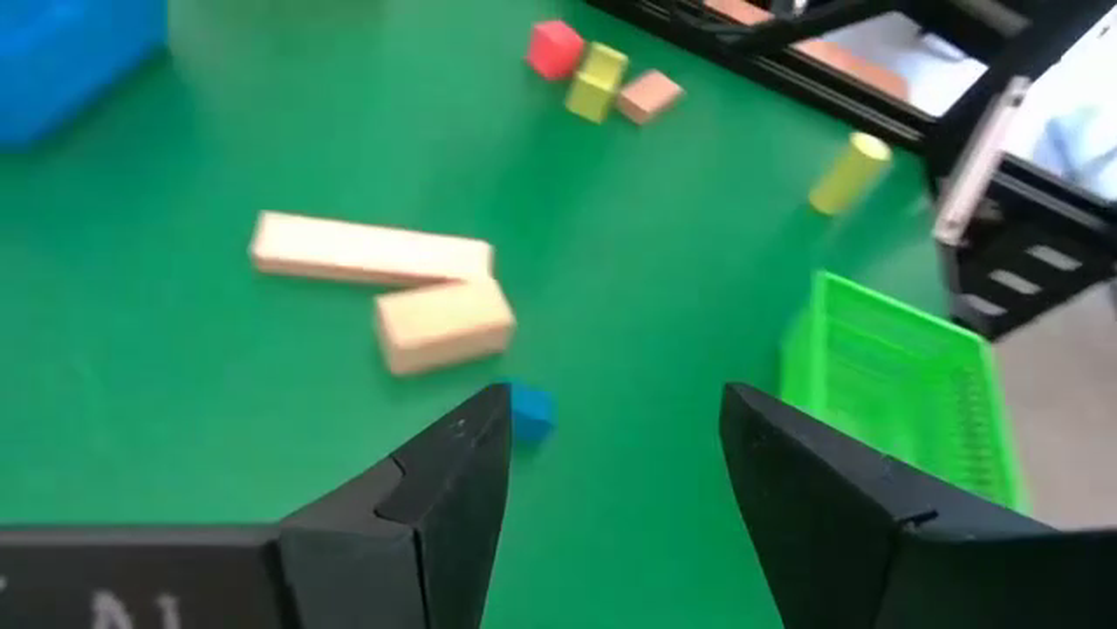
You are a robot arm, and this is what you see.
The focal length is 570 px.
Trimming the image from the bottom edge upward, which of the tan block at <447, 322> or the small red cube at <555, 41> stays visible longer?
Answer: The small red cube.
Reading the image line by line, starting at the top like a page of text, which of the blue block at <533, 409> or the small red cube at <555, 41> comes later?
Answer: The blue block.
